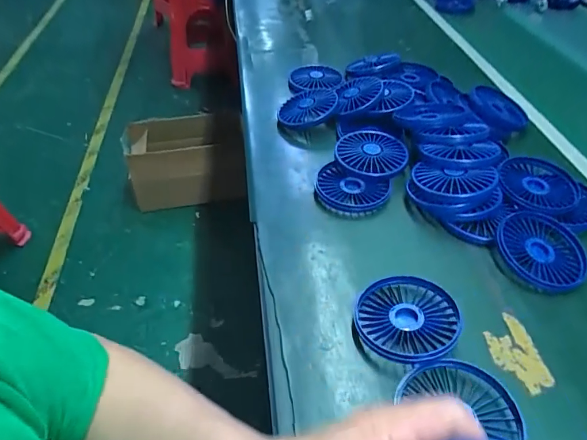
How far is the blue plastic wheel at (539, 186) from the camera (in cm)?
47.7
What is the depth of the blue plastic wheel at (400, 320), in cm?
36.2
